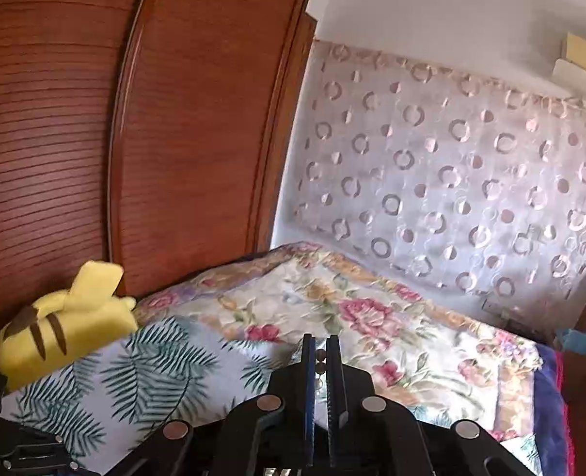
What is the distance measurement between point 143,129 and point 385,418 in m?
0.954

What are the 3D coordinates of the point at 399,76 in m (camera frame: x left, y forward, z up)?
(-0.698, 1.753, 1.139)

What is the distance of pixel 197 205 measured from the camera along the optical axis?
1.099 metres

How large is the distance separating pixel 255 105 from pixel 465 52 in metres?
1.502

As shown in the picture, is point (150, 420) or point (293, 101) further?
point (293, 101)

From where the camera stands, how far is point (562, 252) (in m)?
1.320

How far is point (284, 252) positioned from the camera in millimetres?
1434

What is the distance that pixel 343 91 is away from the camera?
6.547ft

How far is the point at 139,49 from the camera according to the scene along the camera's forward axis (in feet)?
2.135

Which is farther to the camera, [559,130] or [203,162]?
[559,130]

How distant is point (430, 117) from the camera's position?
1.706m

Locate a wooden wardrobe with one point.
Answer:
(79, 113)

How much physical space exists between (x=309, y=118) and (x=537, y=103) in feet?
5.447

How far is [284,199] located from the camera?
2432mm

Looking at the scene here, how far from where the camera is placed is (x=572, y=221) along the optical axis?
1259 millimetres

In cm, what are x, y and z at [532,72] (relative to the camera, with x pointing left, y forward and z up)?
(-149.3, 124.4, 115.1)

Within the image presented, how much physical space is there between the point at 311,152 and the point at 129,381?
82.82 inches

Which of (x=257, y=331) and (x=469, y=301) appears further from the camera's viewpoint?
(x=469, y=301)
